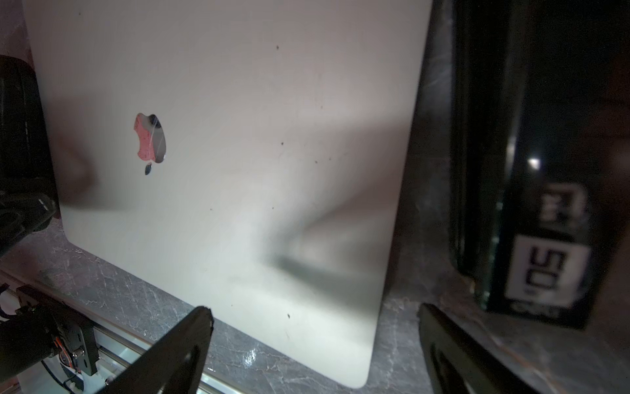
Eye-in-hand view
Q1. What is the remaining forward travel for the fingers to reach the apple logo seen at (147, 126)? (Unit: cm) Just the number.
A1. 8.2

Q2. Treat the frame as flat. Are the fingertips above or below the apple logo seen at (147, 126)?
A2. below

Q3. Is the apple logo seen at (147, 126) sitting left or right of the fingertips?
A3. left

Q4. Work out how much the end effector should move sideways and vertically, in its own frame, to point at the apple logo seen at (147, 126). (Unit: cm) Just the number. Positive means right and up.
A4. (-10.7, 6.0)

